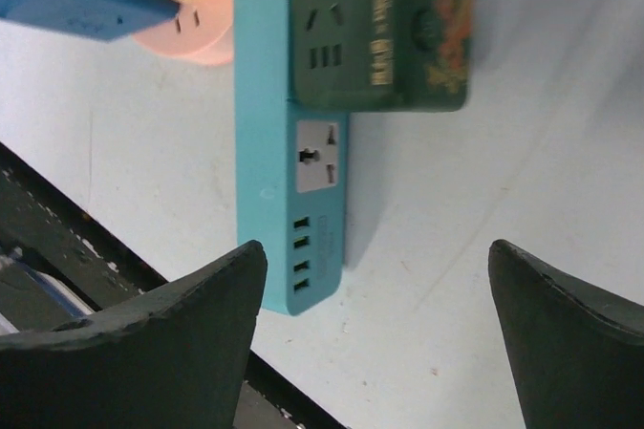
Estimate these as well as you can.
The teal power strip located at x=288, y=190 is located 2.3 inches from the end effector's fingertips.
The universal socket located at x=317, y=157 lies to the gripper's left.
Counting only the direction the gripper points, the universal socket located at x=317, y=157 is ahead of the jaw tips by 2.5 inches.
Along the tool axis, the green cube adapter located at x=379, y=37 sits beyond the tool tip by 2.1 inches.
